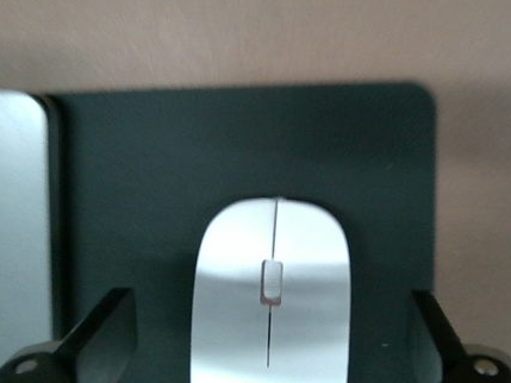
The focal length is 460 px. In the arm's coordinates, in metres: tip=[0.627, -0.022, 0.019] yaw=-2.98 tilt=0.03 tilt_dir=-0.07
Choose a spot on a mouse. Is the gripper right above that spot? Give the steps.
Mouse: pixel (270, 284)
Where the gripper would land: (274, 301)
Error right in the image ≈ -0.001 m
Error up in the image ≈ 0.005 m
Image right, in the arm's axes = (cos(yaw), sin(yaw)) = (cos(-2.98), sin(-2.98)) = (-0.987, -0.161)
Image up, in the arm's axes = (-sin(yaw), cos(yaw)) = (0.161, -0.987)
Move = error right * image right + error up * image up = -0.001 * (-0.987, -0.161) + 0.005 * (0.161, -0.987) = (0.002, -0.005) m
New position = tip + move = (0.627, -0.022) + (0.002, -0.005) = (0.629, -0.027) m
Length of the move = sqrt(0.002^2 + (-0.005)^2) = 0.005 m
Lined up (within 0.02 m)? 0.005 < 0.02, so yes
